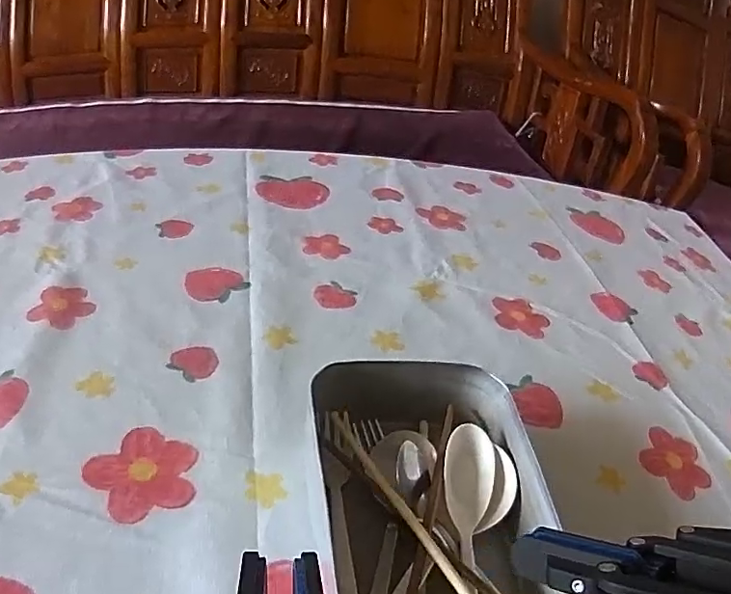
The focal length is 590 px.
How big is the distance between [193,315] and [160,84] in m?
1.000

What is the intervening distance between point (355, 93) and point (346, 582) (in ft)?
4.017

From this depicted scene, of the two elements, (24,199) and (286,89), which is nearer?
(24,199)

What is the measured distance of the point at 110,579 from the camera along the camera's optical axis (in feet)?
0.849

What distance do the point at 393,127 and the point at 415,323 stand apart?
804mm

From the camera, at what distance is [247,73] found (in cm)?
126.6

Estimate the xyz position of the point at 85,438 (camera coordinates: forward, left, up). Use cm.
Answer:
(33.0, 17.3, -8.3)

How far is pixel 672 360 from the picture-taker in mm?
516

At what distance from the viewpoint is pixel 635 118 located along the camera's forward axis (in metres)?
0.885

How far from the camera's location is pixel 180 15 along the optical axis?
118.1cm

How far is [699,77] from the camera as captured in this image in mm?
1403

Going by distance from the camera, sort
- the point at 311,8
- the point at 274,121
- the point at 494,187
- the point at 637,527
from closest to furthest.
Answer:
the point at 637,527, the point at 494,187, the point at 274,121, the point at 311,8

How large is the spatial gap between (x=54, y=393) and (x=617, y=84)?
99.6cm

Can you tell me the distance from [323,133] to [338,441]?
85.9cm

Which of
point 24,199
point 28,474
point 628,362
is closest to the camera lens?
point 28,474

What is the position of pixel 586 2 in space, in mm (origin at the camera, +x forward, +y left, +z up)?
(1309, -574, 770)

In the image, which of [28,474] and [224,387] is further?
[224,387]

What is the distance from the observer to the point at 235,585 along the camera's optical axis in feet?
0.890

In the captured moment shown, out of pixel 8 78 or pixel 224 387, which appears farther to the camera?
pixel 8 78

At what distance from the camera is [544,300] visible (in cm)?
54.6

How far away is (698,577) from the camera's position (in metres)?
0.188

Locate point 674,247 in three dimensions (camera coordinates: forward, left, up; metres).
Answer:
(0.737, -0.423, 0.087)

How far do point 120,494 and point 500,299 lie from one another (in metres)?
0.364
